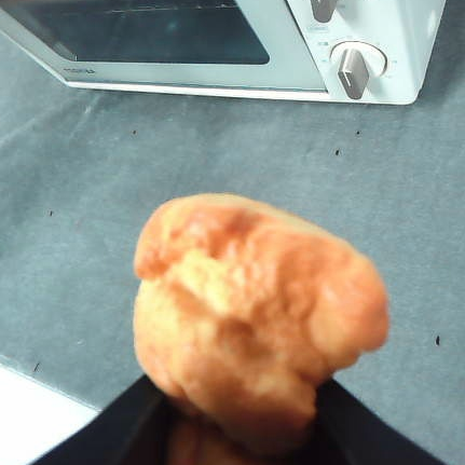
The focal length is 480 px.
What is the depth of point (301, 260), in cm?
8.8
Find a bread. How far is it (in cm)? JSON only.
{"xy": [257, 302], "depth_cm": 8.5}
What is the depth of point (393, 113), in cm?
38.1
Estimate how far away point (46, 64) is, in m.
0.497
